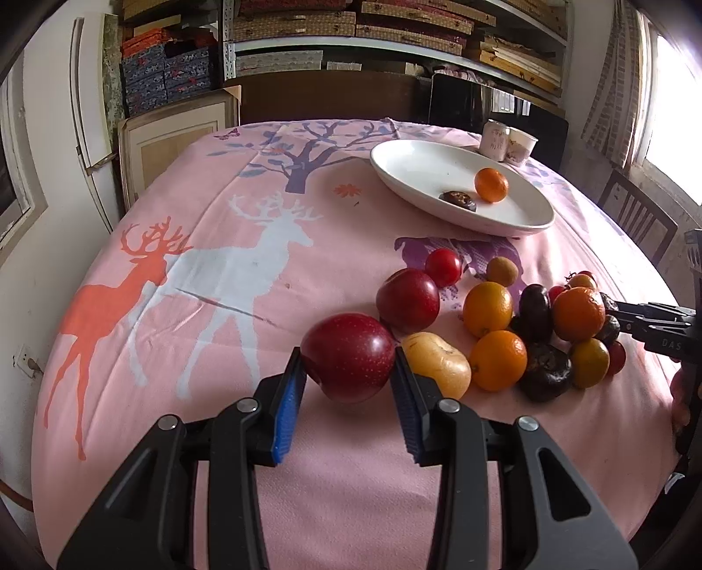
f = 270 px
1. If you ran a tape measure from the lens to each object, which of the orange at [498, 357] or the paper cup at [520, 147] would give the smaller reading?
the orange
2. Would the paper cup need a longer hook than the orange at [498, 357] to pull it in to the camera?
yes
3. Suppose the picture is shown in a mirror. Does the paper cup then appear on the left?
yes
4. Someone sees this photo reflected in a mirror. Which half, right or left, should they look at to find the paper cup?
left
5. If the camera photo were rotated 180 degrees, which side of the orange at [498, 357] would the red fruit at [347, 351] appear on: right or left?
right
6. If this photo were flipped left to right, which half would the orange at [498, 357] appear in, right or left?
left
